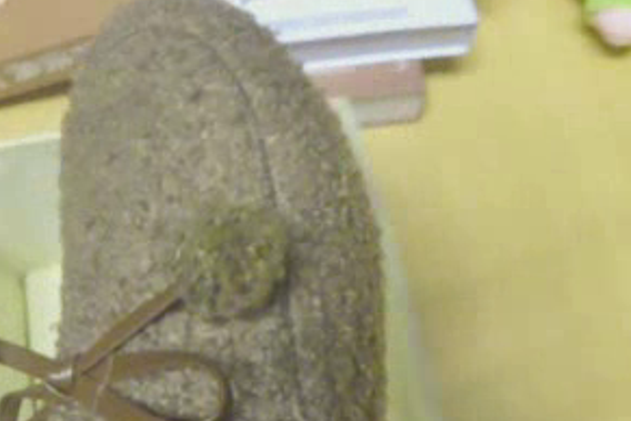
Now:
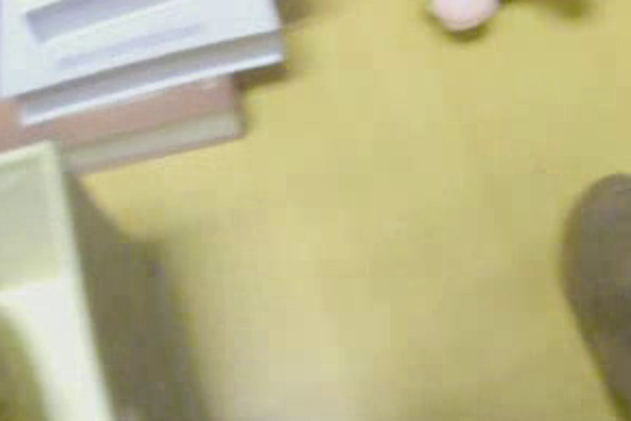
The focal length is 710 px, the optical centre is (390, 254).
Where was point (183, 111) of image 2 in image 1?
[374, 89]
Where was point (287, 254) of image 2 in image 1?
[460, 235]
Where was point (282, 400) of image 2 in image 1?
[449, 368]
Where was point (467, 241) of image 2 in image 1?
[620, 238]
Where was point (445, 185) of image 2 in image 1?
[601, 184]
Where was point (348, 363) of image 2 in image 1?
[512, 340]
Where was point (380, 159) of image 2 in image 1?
[545, 155]
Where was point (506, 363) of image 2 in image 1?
out of view
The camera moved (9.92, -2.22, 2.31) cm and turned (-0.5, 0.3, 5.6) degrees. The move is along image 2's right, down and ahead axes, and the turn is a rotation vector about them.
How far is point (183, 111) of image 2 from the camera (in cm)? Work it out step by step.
In image 1: (374, 89)
Lens distortion: too large to triangulate
Depth by eye ~ 39.8 cm
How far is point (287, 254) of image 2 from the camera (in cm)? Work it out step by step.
In image 1: (460, 235)
Lens distortion: small
Without the rotation = (460, 235) rotated by (0.5, -0.3, -5.6) degrees = (454, 222)
Parallax in x = 454 - 287 = 167 px
Pixels from centre = 454 - 390 = 64 px
Depth = (focal length * move right - pixels from centre * move ahead) / parallax = (710 * 9.92 - 64 * 2.31) / 167 = (7043.2 - 147.84) / 167 = 6895.36 / 167 = 41.3 cm
